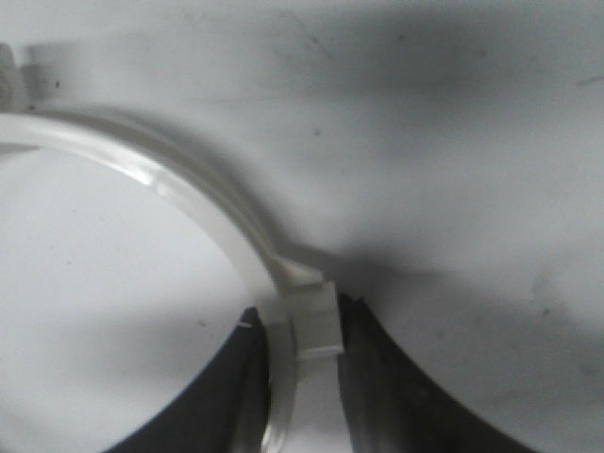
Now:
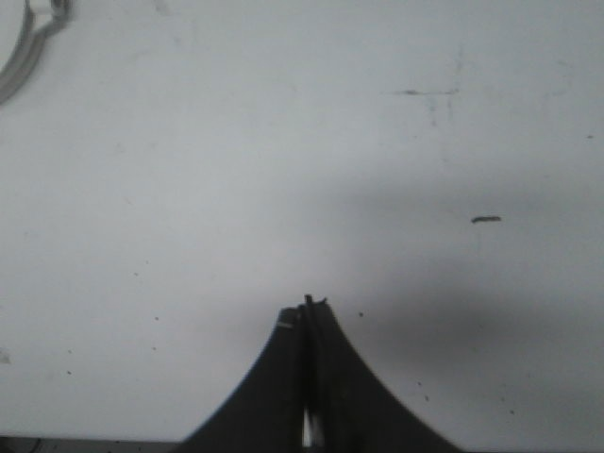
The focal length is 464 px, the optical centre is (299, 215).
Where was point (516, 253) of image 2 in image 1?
out of view
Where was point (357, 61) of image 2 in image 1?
out of view
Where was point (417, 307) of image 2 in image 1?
out of view
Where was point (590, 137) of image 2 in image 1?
out of view
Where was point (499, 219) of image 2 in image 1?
out of view
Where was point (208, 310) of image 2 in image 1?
out of view
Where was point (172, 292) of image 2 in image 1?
out of view
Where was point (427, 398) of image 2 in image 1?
out of view
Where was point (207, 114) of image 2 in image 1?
out of view
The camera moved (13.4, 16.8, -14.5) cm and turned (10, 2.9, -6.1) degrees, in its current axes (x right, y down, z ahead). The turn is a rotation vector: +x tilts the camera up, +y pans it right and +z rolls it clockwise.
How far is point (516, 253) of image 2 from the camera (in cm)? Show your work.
Match in image 1: out of view, so can't triangulate
Estimated depth: about 26.0 cm
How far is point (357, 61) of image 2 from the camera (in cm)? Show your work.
Match in image 1: out of view, so can't triangulate
Estimated depth: about 26.1 cm
